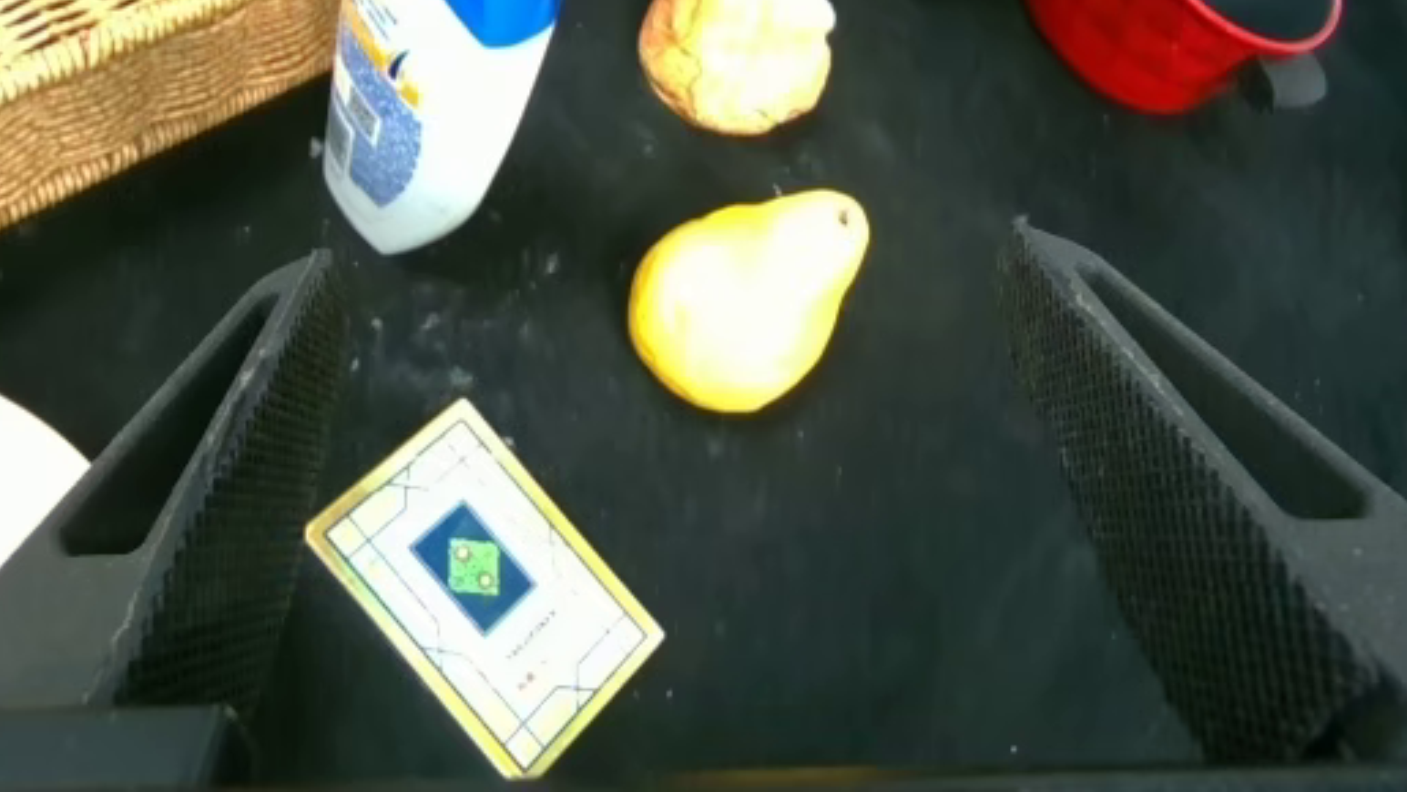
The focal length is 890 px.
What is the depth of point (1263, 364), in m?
0.424
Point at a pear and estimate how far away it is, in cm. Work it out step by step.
Position in the image: (744, 277)
Endpoints: (692, 400), (779, 196)
Size in the image = √((779 - 692)² + (400 - 196)²) = 222 px
True size ≈ 7.3 cm
Distance = focal length · true size / size in the image = 890 · 7.3 / 222 = 29.3 cm
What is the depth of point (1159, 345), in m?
0.098
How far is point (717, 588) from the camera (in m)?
0.298
